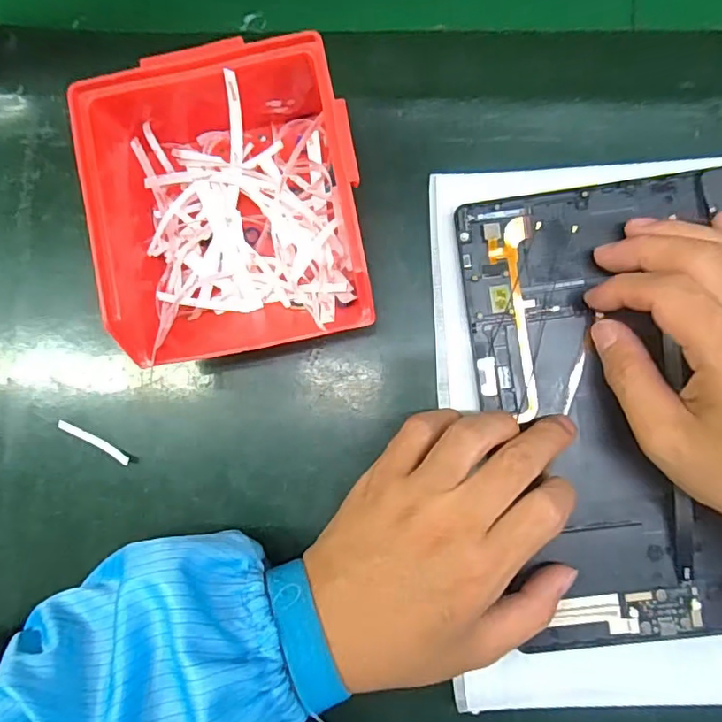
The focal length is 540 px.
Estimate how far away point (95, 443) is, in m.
0.300
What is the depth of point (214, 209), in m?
0.242
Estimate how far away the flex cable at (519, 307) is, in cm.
29.0
